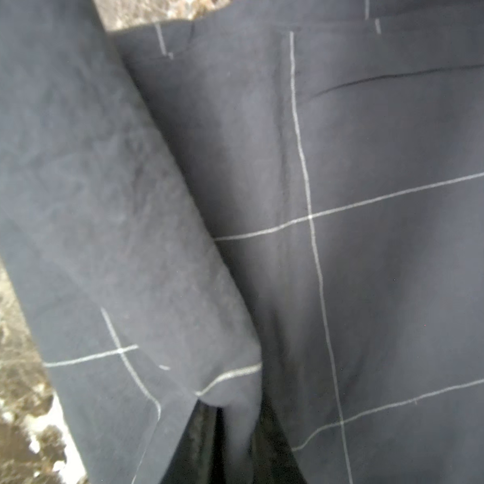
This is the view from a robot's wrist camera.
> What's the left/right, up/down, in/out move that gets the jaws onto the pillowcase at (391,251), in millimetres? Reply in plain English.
It's 69 millimetres right, 34 millimetres up and 43 millimetres forward.
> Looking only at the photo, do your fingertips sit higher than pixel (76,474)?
Yes.
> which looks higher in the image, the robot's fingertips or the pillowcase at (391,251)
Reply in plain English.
In the image, the pillowcase at (391,251) appears higher than the robot's fingertips.
